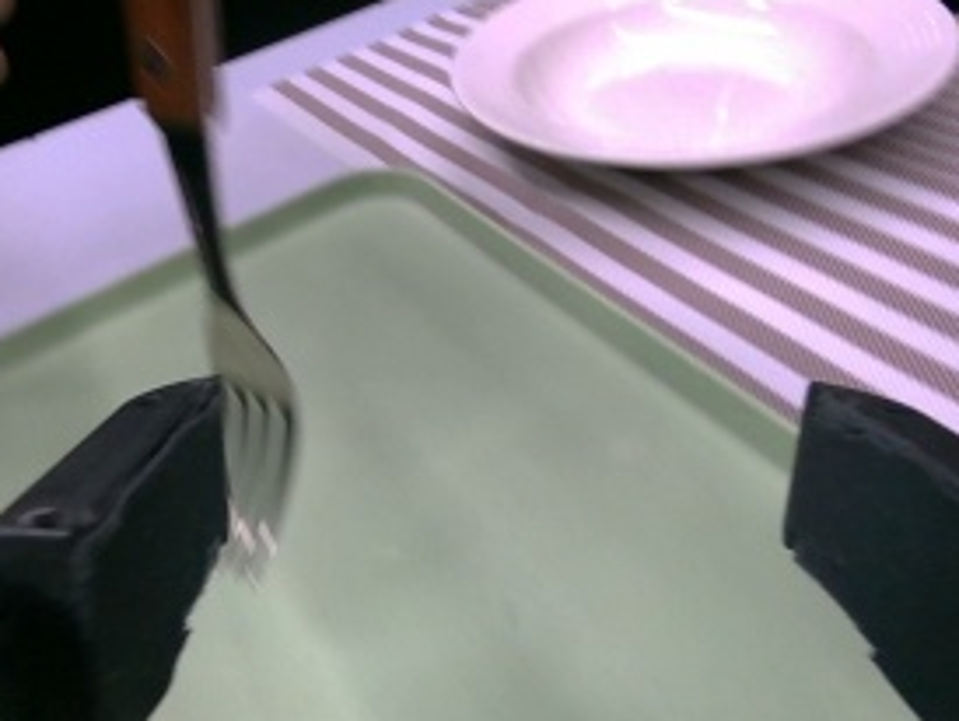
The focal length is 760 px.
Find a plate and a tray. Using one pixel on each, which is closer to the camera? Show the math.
Plate: at (705, 57), depth ≈ 37.7 cm
Tray: at (533, 617), depth ≈ 19.3 cm
Comparison: 19.3 < 37.7
Answer: tray
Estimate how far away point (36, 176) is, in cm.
43.0
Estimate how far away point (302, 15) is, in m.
0.560
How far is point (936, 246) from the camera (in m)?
0.268
